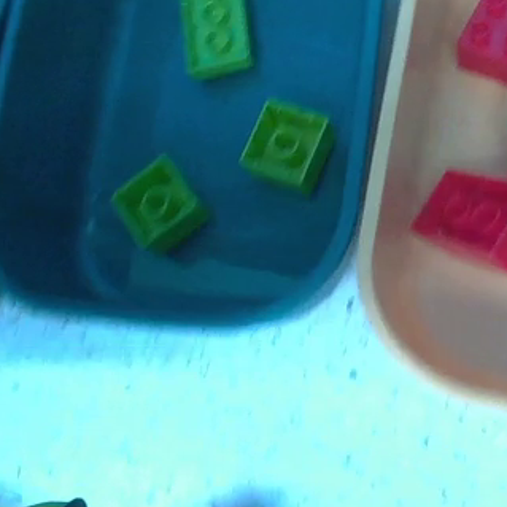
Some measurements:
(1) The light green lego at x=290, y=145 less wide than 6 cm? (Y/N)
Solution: Y.
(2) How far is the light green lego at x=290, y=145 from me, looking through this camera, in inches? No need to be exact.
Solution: 11 in.
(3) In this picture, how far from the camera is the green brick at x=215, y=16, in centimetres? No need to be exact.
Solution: 32 cm.
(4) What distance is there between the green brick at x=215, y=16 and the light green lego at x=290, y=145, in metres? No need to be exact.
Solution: 0.09 m.
